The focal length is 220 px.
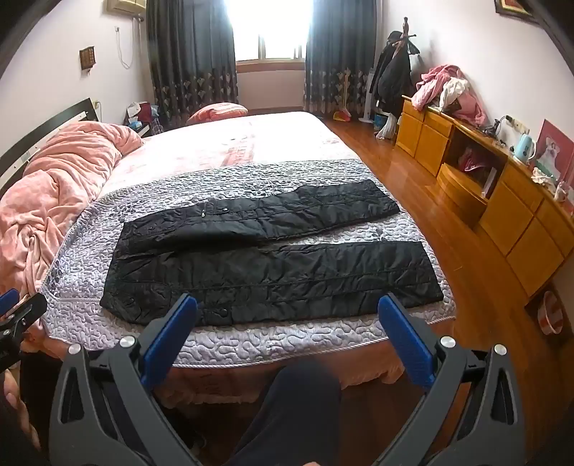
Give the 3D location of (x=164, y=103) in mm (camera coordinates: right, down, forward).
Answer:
(-1832, -1974, 2474)

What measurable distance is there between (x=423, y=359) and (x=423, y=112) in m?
2.36

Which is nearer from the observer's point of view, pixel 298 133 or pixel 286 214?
pixel 286 214

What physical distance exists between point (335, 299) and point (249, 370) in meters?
0.24

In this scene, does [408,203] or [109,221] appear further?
[408,203]

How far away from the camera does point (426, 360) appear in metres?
0.07

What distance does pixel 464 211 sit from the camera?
1.34m

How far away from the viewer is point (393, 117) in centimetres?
228.9

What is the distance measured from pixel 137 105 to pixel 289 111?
2.20 m

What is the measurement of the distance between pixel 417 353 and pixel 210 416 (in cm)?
86.3

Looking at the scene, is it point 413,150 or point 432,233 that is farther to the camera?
point 413,150

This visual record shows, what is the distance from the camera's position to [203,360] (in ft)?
1.23

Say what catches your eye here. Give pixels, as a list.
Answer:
- yellow wooden cabinet (502, 201)

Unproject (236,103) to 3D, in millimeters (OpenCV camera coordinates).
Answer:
(-741, -1949, 2749)

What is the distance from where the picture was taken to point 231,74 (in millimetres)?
2432

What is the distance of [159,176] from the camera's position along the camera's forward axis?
910mm

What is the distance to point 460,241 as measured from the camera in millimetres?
1237

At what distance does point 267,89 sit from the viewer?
2.77m
